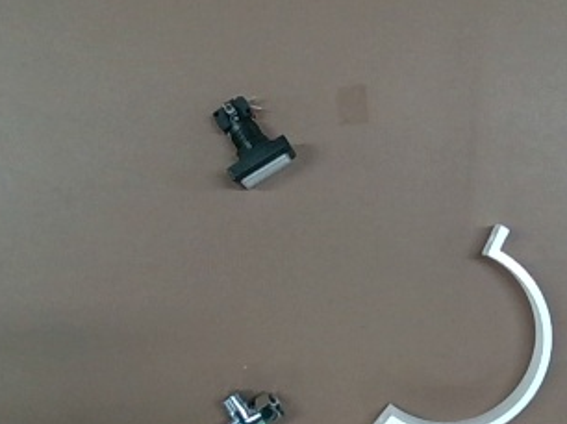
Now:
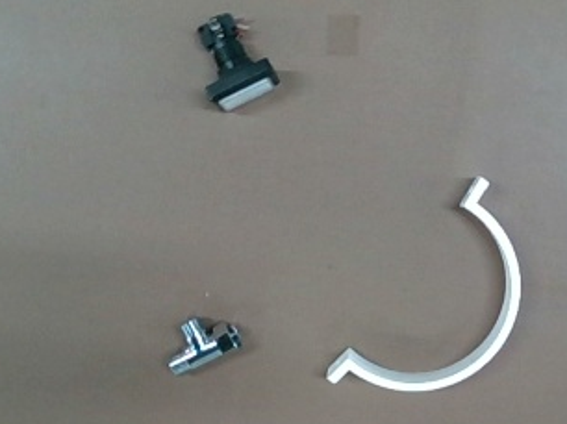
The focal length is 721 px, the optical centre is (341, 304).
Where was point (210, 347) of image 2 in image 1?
[254, 419]
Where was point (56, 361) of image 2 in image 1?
out of view
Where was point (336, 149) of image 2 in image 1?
[357, 213]
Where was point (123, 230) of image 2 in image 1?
[157, 313]
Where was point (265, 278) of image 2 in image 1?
[301, 345]
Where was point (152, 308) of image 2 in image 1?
[193, 386]
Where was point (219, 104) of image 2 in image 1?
[241, 183]
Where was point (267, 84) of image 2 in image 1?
[285, 159]
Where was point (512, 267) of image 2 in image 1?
[540, 308]
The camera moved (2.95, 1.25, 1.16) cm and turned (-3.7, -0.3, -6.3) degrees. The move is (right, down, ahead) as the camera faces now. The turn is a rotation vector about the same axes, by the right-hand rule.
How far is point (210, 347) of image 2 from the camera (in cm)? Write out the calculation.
Match in image 1: (254, 419)
Lens distortion: small
Corrected for the turn = (254, 419) rotated by (3.7, 0.3, 6.3) degrees = (249, 362)
Parallax in x = 249 − 210 = 39 px
Pixels from centre = 249 − 341 = -92 px
Depth = (focal length × move right − pixels from centre × move ahead) ÷ parallax = (721 × 2.95 − (-92) × 1.16) ÷ 39 = (2126.95 − (-106.72)) ÷ 39 = 2233.67 ÷ 39 = 57.3 cm
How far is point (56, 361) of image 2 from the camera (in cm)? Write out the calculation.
Match in image 1: out of view, so can't triangulate
Estimated depth ≈ 58.3 cm
